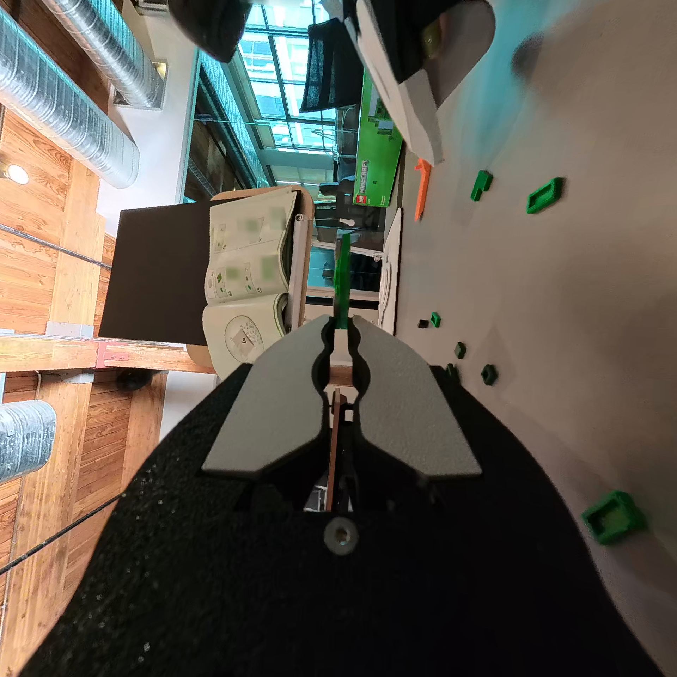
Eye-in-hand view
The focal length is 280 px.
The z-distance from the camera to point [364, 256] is 4.177 meters.
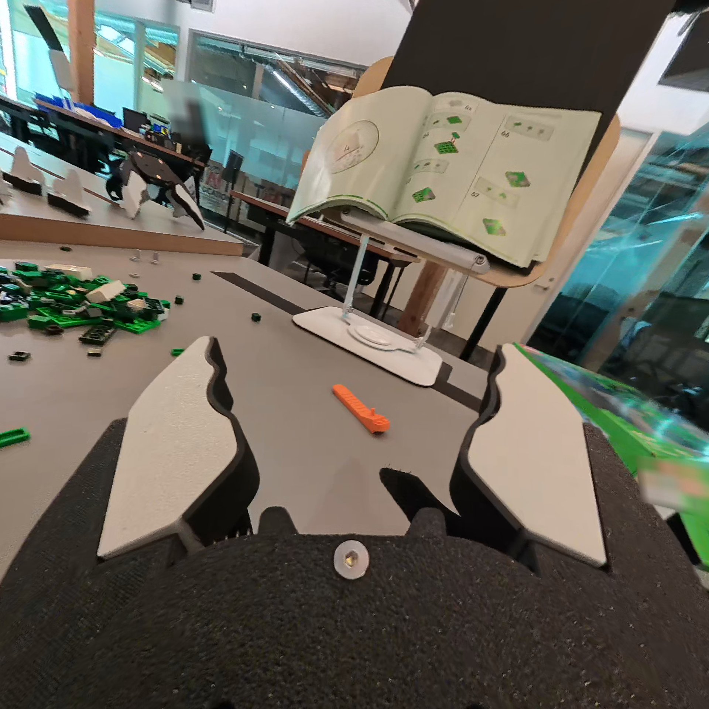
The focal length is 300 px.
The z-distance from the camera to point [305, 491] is 0.187 meters.
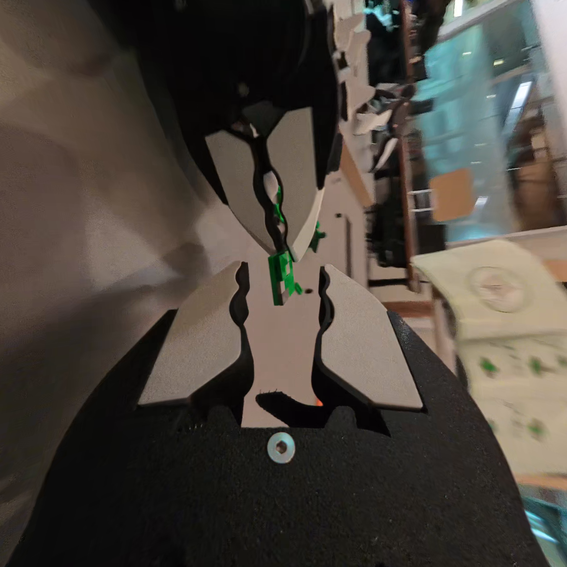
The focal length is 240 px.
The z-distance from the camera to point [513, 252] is 0.420 meters.
